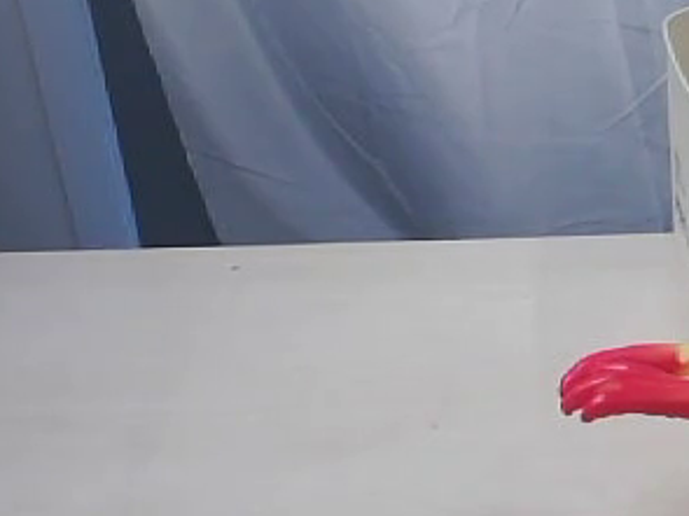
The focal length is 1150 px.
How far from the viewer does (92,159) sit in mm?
1105

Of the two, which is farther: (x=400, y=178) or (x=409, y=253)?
(x=400, y=178)

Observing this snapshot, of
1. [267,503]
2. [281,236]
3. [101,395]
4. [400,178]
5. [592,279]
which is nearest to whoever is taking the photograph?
[267,503]

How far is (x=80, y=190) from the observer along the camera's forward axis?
3.699 ft

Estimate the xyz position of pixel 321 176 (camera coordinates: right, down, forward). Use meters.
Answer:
(-0.019, -0.068, 0.967)

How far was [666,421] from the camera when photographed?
504mm

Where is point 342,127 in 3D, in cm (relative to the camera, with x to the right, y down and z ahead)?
(-0.1, -10.5, 93.0)

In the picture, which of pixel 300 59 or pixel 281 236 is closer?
pixel 300 59

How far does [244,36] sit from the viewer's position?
92.3cm

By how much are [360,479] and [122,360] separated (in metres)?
0.178

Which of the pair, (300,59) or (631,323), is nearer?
(631,323)

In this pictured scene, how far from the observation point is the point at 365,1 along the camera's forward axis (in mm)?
862

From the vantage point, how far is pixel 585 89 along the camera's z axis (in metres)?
0.837

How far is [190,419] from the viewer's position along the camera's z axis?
55.3 centimetres

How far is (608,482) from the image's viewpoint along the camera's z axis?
0.468 metres

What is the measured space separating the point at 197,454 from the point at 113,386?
8.4 centimetres

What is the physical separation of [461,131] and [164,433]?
42.4 centimetres

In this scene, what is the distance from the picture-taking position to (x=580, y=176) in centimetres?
87.2

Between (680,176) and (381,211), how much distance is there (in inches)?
18.19

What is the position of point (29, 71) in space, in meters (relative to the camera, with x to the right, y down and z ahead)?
(-0.287, -0.171, 1.105)

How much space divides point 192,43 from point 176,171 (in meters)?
0.132

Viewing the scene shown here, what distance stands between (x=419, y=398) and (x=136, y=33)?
55.0 cm

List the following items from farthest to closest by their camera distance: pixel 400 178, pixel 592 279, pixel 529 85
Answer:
1. pixel 400 178
2. pixel 529 85
3. pixel 592 279
